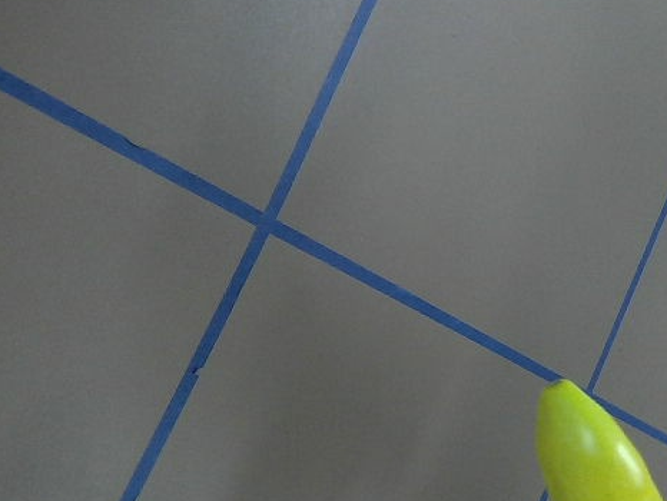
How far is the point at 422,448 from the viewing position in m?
0.533

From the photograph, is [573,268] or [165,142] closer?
[165,142]

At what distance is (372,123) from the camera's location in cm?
45.6

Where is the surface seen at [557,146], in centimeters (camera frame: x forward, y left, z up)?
(55.8, -18.9, 8.8)

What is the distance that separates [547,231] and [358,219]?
19.7 cm

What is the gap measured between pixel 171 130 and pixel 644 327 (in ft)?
1.713

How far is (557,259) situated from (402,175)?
0.191 meters

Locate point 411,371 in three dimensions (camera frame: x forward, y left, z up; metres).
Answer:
(0.513, -0.060, -0.093)

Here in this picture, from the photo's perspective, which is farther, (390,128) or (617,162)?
(617,162)

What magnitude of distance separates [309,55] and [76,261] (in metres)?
0.190

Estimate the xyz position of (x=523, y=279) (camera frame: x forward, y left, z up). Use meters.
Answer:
(0.563, -0.161, -0.025)

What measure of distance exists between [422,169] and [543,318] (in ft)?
0.644

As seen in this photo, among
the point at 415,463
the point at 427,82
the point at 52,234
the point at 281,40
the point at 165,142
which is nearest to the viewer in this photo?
the point at 52,234

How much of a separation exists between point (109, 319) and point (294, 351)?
12.7cm

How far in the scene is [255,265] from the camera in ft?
1.398

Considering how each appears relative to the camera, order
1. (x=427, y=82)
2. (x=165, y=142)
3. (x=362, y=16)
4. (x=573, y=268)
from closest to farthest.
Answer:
1. (x=165, y=142)
2. (x=362, y=16)
3. (x=427, y=82)
4. (x=573, y=268)

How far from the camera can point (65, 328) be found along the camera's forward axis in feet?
1.214

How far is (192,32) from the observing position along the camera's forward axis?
38.0 centimetres

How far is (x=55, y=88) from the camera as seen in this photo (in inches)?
13.66

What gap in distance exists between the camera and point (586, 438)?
230mm

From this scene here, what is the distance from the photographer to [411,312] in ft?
1.650

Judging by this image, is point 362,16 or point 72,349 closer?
point 72,349

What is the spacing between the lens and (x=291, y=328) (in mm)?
449
